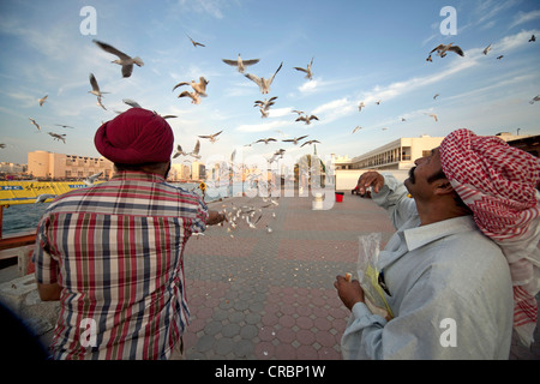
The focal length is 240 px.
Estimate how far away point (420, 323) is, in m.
0.596
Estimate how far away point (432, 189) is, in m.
0.823
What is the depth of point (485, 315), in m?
0.584
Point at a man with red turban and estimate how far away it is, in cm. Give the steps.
Pixel: (120, 250)
Edge pixels: (103, 358), (144, 111)
Apparent span = √((144 - 103)² + (358 - 111)²) = 250 px
Actual span ≈ 72.3 cm
Depth = focal length × actual span / apparent span = 240 × 72.3 / 250 = 69.4 cm
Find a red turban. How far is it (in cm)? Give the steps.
Pixel: (136, 138)
Edge pixels: (94, 139), (173, 137)
Apparent span = √((173 - 94)² + (139 - 137)²) = 79 px
Actual span ≈ 23.5 cm
Depth = focal length × actual span / apparent span = 240 × 23.5 / 79 = 71.4 cm
